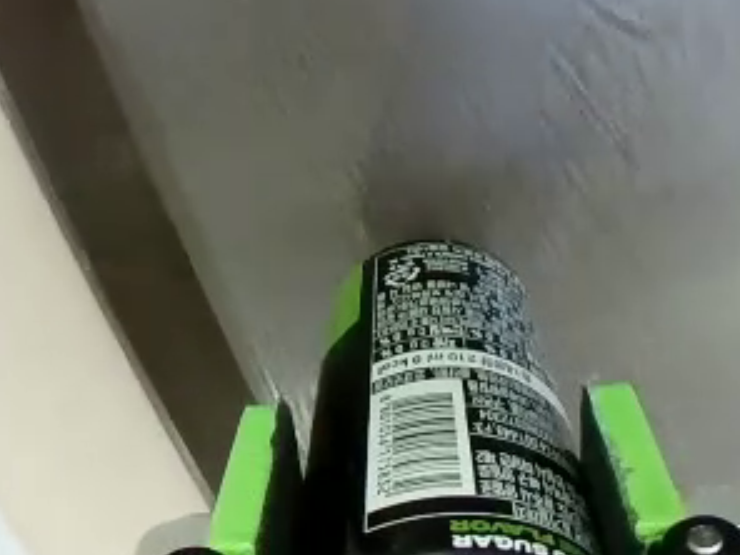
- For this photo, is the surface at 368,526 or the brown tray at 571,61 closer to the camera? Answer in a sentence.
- The surface at 368,526 is nearer.
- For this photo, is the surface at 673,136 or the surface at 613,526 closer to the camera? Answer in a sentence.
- The surface at 613,526 is nearer.
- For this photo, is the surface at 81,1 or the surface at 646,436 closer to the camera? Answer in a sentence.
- The surface at 646,436 is nearer.
